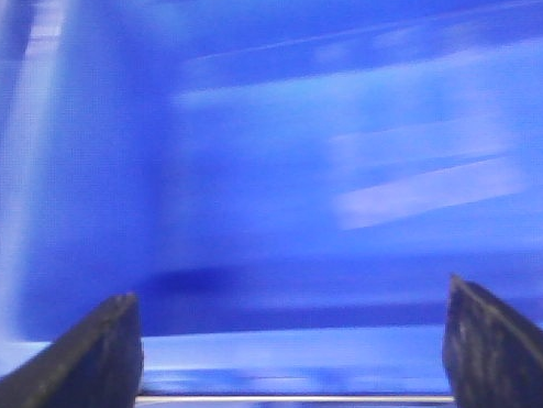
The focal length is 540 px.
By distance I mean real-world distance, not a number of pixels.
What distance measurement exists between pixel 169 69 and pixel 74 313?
0.26 m

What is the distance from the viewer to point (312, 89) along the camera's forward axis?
1.571 ft

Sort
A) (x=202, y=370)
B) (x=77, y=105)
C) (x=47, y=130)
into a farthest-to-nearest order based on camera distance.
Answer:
(x=77, y=105) > (x=47, y=130) > (x=202, y=370)

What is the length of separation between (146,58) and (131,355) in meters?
0.40

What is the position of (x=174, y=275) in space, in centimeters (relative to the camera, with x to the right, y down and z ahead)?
(-7.9, 5.8, 44.5)

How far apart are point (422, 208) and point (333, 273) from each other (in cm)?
8.5

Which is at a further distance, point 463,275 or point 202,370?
point 463,275

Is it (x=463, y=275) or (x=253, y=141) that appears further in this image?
(x=253, y=141)

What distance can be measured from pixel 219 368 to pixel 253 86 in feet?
1.03

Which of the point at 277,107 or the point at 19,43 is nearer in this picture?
the point at 19,43

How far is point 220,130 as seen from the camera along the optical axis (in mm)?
489

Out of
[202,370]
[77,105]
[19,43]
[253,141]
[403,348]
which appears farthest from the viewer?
[253,141]

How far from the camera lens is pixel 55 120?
34.0cm

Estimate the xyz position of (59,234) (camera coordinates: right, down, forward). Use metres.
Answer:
(-0.128, 0.018, 0.333)

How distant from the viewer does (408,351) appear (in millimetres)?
215

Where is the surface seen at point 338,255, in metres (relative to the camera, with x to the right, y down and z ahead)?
(0.051, 0.040, 0.417)

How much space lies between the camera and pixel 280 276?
42.2 cm

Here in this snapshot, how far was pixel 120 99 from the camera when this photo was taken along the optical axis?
416 mm

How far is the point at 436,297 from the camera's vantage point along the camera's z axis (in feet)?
1.26

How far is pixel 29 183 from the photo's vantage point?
1.026 ft

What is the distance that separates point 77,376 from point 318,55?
1.442ft

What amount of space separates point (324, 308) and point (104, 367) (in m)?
0.32

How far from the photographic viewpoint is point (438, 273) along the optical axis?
0.39m
